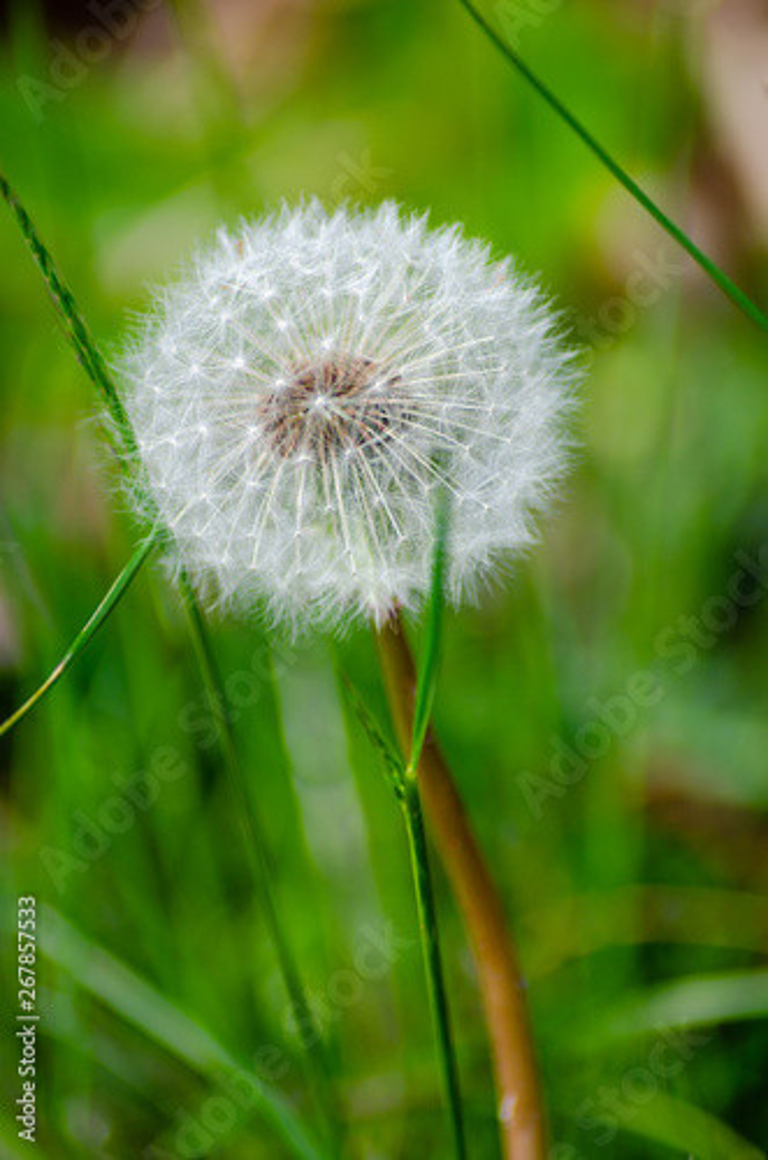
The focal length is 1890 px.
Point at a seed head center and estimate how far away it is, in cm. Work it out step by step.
Location: (330, 407)
Endpoints: (263, 428), (397, 381)
Apparent size = √((397 - 263)² + (428 - 381)²) = 142 px
Physical size ≈ 1.4 cm
Distance from the camera = focal length · physical size / apparent size = 1890 · 1.4 / 142 = 18.6 cm
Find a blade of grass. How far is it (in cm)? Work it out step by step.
Location: (261, 868)
Endpoints: (182, 576), (335, 1142)
Apparent size = √((335 - 182)² + (1142 - 576)²) = 586 px
Physical size ≈ 6.3 cm
Distance from the camera = focal length · physical size / apparent size = 1890 · 6.3 / 586 = 20.3 cm
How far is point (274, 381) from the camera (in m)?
0.185
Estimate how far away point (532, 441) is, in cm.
18.7
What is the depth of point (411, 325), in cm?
19.0
